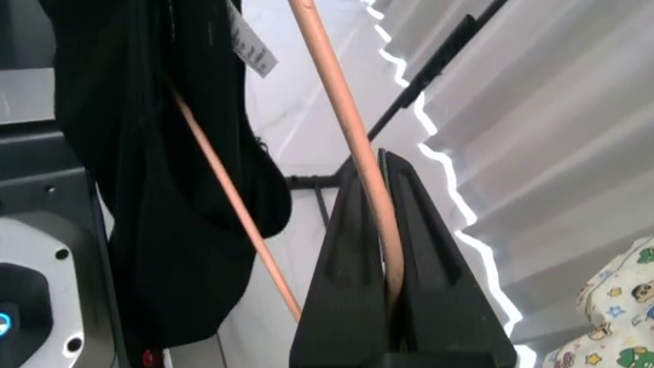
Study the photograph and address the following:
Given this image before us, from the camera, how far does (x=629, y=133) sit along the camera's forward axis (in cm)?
105.3

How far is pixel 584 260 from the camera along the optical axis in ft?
3.932

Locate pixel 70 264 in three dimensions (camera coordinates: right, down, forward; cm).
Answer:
(-17.4, 5.4, 27.2)

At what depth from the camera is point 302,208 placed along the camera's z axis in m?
1.291

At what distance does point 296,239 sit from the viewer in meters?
1.231

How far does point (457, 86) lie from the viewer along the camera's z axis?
5.222 feet

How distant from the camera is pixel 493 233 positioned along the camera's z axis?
149.4 centimetres

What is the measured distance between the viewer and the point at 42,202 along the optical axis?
296 millimetres

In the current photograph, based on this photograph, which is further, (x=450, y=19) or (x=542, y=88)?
(x=450, y=19)

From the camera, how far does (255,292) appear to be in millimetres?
1099

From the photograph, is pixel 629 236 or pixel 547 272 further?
pixel 547 272

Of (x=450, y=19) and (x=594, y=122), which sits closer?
(x=594, y=122)

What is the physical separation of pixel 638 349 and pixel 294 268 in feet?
2.760

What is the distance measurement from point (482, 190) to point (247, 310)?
1.000 m

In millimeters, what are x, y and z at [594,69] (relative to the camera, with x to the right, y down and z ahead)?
(799, -342, 1118)

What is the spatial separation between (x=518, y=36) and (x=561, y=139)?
1.299 feet

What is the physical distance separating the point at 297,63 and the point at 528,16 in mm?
862

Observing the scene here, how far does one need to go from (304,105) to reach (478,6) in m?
0.771

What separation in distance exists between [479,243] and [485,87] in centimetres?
60.8

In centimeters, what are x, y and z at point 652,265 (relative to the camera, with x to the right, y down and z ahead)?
(57.0, 14.3, 65.7)

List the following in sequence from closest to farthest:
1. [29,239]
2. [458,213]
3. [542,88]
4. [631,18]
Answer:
[29,239]
[631,18]
[542,88]
[458,213]

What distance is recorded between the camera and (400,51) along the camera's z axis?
186.9 cm

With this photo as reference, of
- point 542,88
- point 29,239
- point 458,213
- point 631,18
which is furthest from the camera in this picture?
point 458,213
